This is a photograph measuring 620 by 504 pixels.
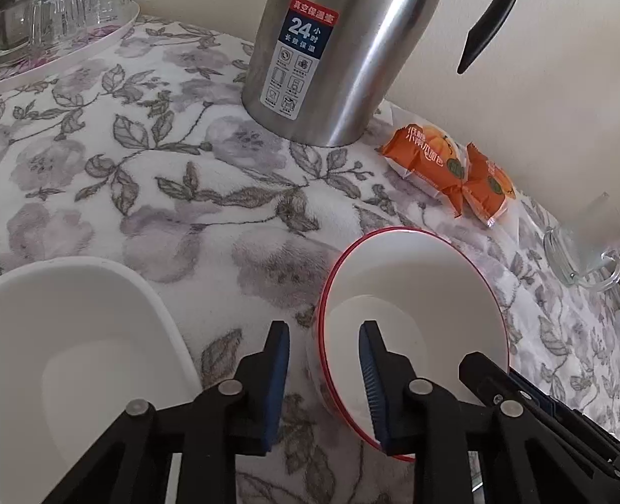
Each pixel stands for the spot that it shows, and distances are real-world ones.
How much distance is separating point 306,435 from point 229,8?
0.459m

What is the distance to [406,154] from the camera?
0.781 feet

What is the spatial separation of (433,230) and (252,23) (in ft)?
1.122

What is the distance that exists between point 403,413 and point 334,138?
0.745ft

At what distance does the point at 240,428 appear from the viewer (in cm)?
6.4

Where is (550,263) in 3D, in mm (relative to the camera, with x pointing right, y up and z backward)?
(306, -15, -304)

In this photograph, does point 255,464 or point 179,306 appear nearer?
point 255,464

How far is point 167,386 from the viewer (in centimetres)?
13.4

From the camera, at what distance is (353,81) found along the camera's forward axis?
0.666 ft

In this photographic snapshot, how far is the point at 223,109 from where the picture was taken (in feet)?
0.790

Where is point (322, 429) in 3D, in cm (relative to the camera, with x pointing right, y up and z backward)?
(0.6, -9.7, -14.8)

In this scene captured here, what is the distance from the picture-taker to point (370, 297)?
0.600 ft

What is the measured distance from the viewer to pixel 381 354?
0.095m

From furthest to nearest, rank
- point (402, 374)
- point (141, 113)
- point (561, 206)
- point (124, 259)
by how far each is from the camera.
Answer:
point (561, 206) > point (141, 113) > point (124, 259) > point (402, 374)

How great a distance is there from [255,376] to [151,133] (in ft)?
0.679

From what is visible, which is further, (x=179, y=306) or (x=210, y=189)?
(x=210, y=189)

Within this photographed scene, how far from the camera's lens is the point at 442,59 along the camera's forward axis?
0.976 feet

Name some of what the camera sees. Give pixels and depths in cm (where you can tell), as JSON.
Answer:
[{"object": "red-rimmed bowl", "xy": [415, 308], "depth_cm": 17.9}, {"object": "soft flowery tablecloth", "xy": [122, 177], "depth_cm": 17.8}, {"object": "plain white bowl", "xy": [62, 358]}]
